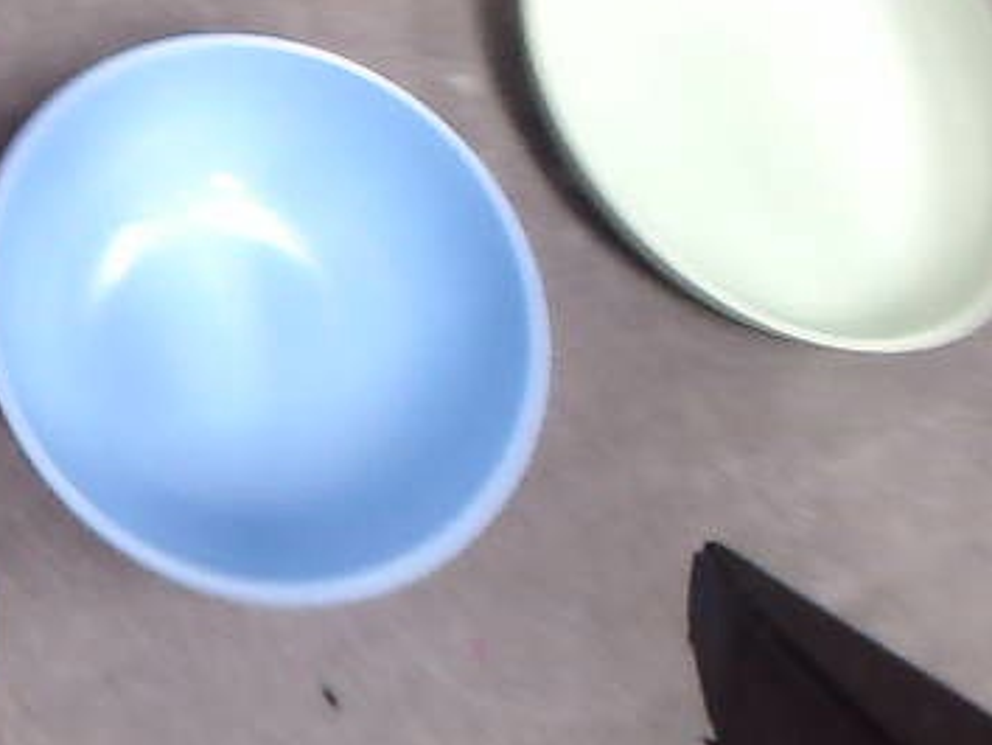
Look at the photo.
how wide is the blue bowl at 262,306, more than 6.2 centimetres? yep
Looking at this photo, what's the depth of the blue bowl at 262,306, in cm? around 34.3 centimetres
